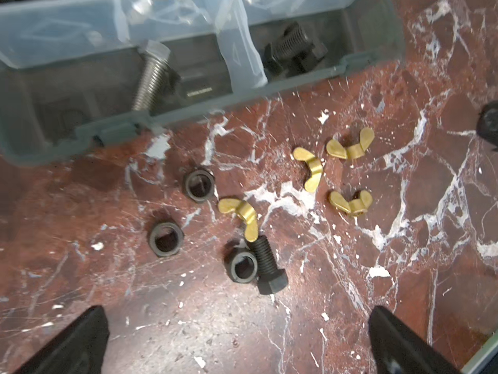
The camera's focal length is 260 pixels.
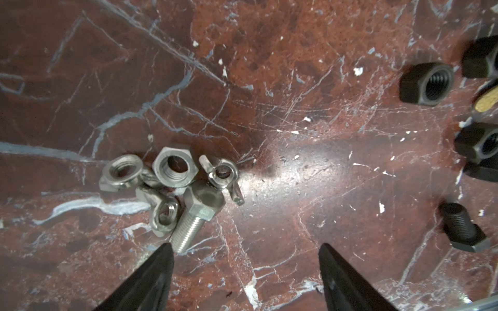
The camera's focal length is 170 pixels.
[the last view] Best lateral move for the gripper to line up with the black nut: right.
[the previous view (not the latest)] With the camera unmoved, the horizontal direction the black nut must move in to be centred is right.
